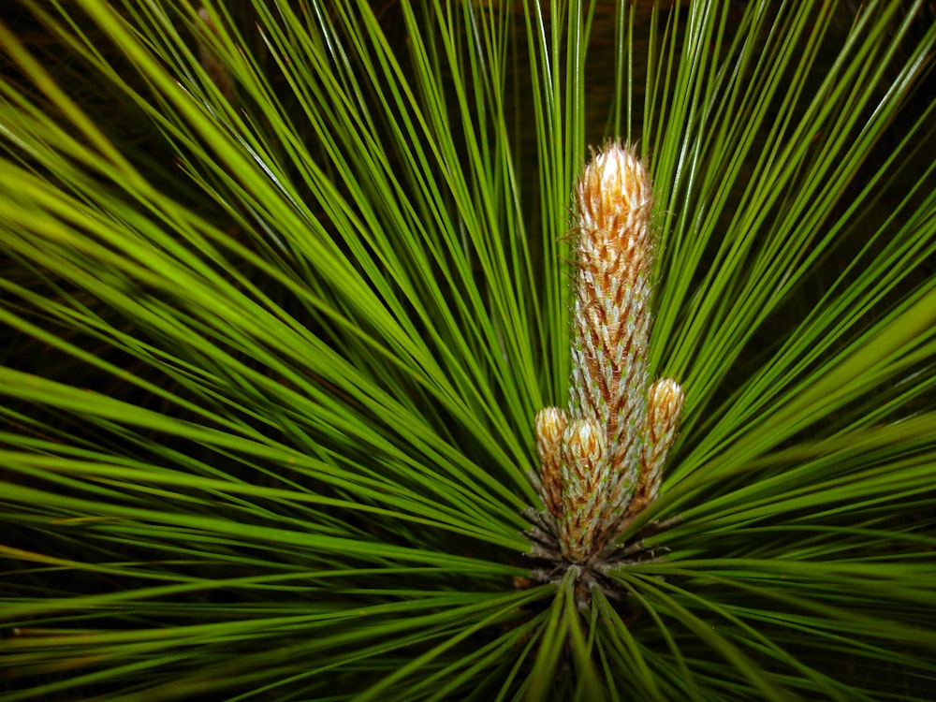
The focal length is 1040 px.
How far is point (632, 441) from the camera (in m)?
0.194
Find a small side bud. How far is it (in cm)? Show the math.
Location: (581, 487)
Edges: (576, 562), (587, 419)
Apparent span = sqrt((587 - 576)^2 + (562 - 419)^2) = 143 px
Actual span: about 2.6 cm
Distance = focal length * actual span / apparent span = 1040 * 2.6 / 143 = 18.9 cm
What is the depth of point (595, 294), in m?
0.182
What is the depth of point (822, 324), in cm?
19.6
